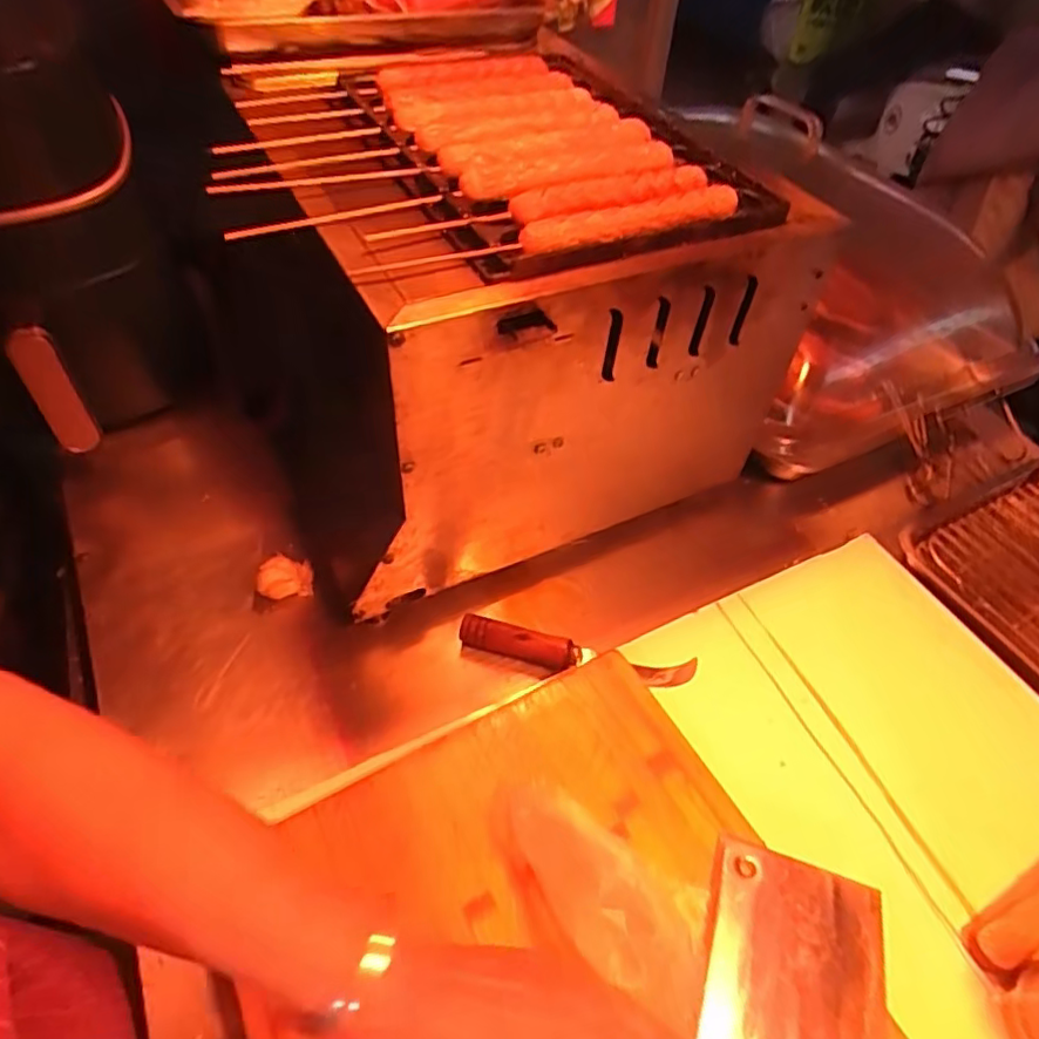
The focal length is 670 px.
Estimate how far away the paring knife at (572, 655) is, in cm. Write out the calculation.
Edges: (459, 633), (691, 679)
Real size across the view ≈ 18.3 cm
Apparent size = sqrt((691 - 459)^2 + (679 - 633)^2) = 237 px
Distance from the camera = focal length * real size / apparent size = 670 * 18.3 / 237 = 51.7 cm
